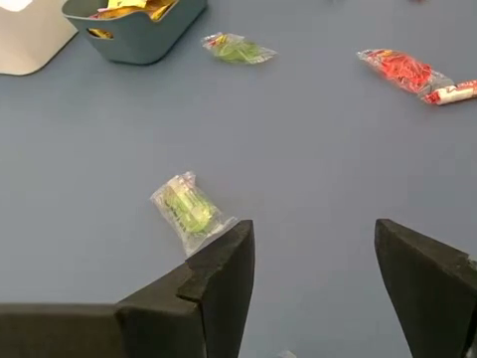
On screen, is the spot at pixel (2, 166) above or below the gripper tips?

The spot at pixel (2, 166) appears above the gripper tips in the photo.

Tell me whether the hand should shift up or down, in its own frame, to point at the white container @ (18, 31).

Move the gripper up.

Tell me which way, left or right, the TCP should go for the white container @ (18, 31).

I'm going with left.

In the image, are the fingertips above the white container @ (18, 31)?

No.

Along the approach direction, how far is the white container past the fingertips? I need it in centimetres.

28 centimeters forward.

